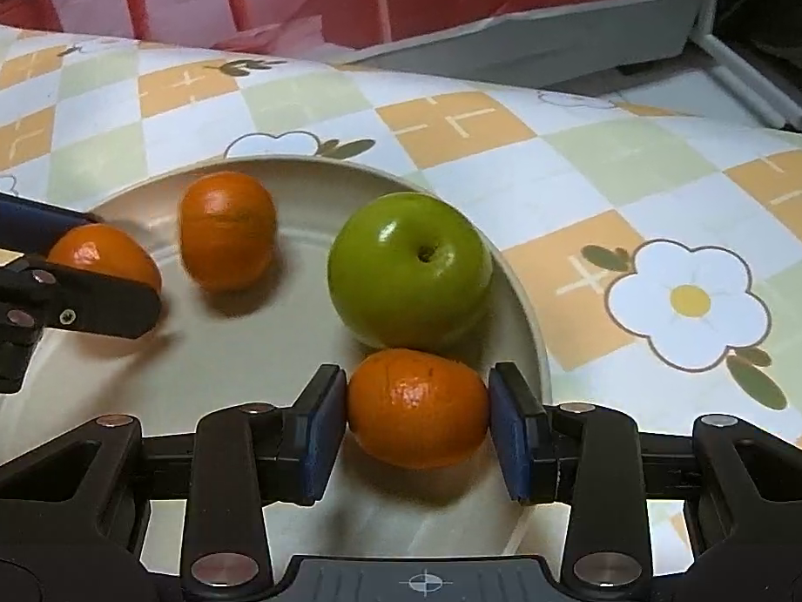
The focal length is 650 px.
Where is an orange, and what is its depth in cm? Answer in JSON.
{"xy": [415, 409], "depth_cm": 13.5}
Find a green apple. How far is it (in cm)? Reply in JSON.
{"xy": [411, 268], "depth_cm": 16.9}
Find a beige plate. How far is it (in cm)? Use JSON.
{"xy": [212, 355], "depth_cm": 20.4}
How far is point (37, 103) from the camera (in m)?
0.36
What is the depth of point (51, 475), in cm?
7.2
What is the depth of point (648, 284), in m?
0.21
